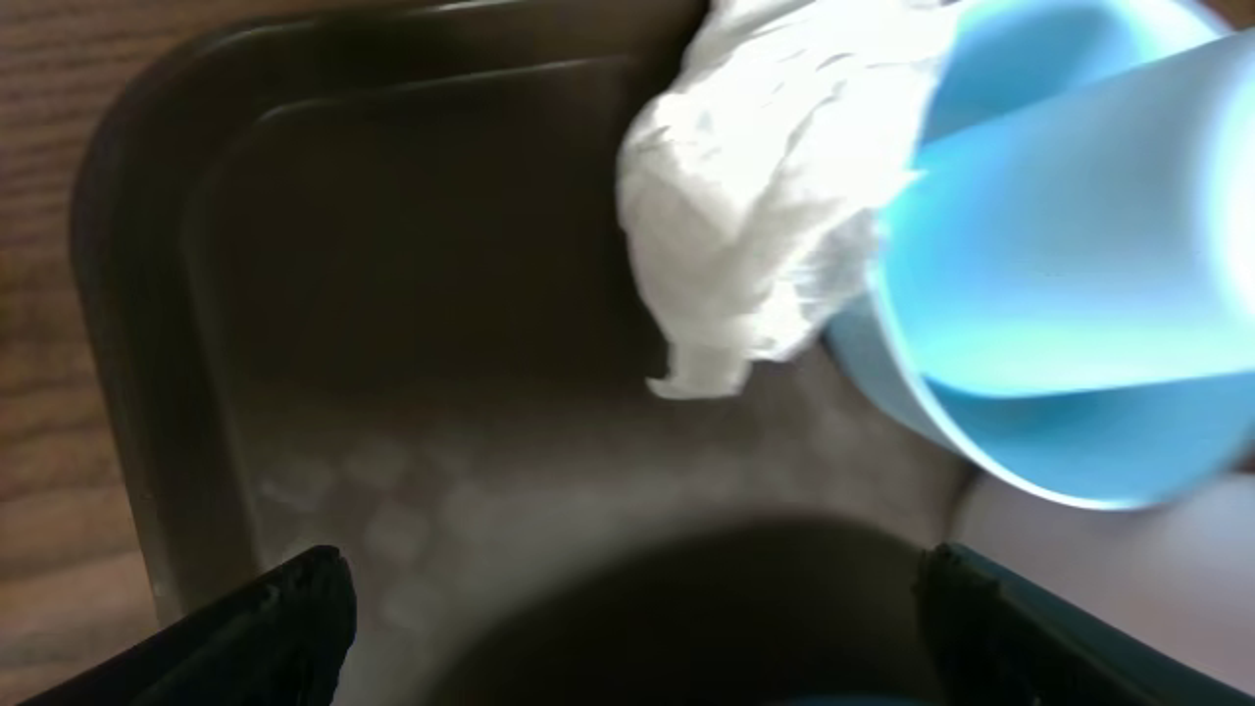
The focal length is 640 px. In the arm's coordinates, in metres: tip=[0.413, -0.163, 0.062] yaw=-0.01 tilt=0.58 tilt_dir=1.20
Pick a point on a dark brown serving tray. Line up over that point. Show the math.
Dark brown serving tray: at (377, 342)
Spot straight below the gripper: (567, 509)
Error right in the image: about -0.046 m
Error up in the image: about 0.041 m
Image right, in the arm's axes = (cos(yaw), sin(yaw)) = (cos(-0.01), sin(-0.01)) = (1.000, -0.010)
Image up, in the arm's axes = (-sin(yaw), cos(yaw)) = (0.010, 1.000)
Move = error right * image right + error up * image up = -0.046 * (1.000, -0.010) + 0.041 * (0.010, 1.000) = (-0.046, 0.041) m
Goal = tip + move = (0.413, -0.163) + (-0.046, 0.041) = (0.367, -0.122) m
Length of the move = sqrt((-0.046)^2 + 0.041^2) = 0.062 m
Lined up already (within 0.02 m)? 0.062 >= 0.02, so no
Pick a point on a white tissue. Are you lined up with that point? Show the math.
White tissue: at (765, 157)
Spot straight below the gripper: (567, 509)
Error right in the image: about 0.029 m
Error up in the image: about 0.073 m
Image right, in the arm's axes = (cos(yaw), sin(yaw)) = (cos(-0.01), sin(-0.01)) = (1.000, -0.010)
Image up, in the arm's axes = (-sin(yaw), cos(yaw)) = (0.010, 1.000)
Move = error right * image right + error up * image up = 0.029 * (1.000, -0.010) + 0.073 * (0.010, 1.000) = (0.030, 0.073) m
Goal = tip + move = (0.413, -0.163) + (0.030, 0.073) = (0.443, -0.090) m
Length of the move = sqrt(0.030^2 + 0.073^2) = 0.079 m
Lined up (within 0.02 m)? 0.079 >= 0.02, so no
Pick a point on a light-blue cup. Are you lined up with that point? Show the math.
Light-blue cup: at (1108, 450)
Spot straight below the gripper: (567, 509)
Error right in the image: about 0.125 m
Error up in the image: about 0.017 m
Image right, in the arm's axes = (cos(yaw), sin(yaw)) = (cos(-0.01), sin(-0.01)) = (1.000, -0.010)
Image up, in the arm's axes = (-sin(yaw), cos(yaw)) = (0.010, 1.000)
Move = error right * image right + error up * image up = 0.125 * (1.000, -0.010) + 0.017 * (0.010, 1.000) = (0.125, 0.016) m
Goal = tip + move = (0.413, -0.163) + (0.125, 0.016) = (0.538, -0.147) m
Length of the move = sqrt(0.125^2 + 0.016^2) = 0.126 m
Lined up (within 0.02 m)? 0.126 >= 0.02, so no
